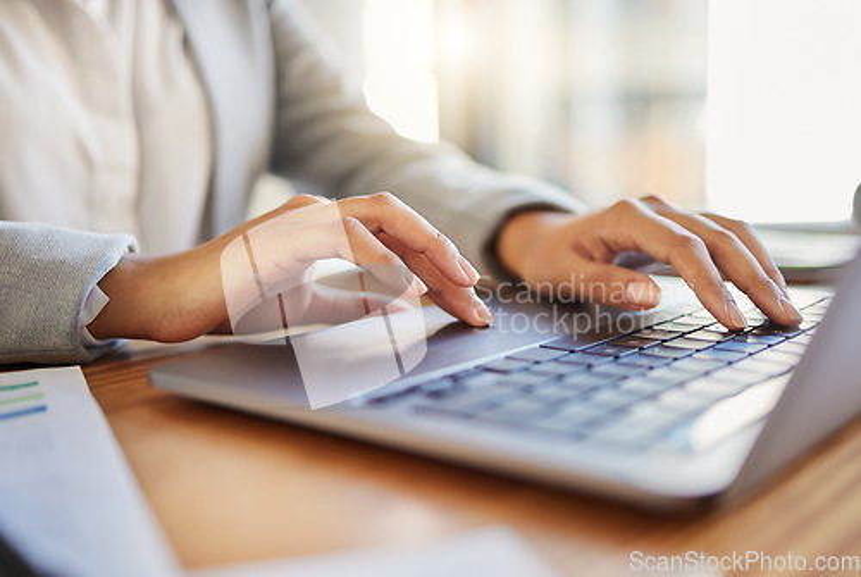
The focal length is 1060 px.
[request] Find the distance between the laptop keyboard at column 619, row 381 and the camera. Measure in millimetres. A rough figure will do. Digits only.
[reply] 524
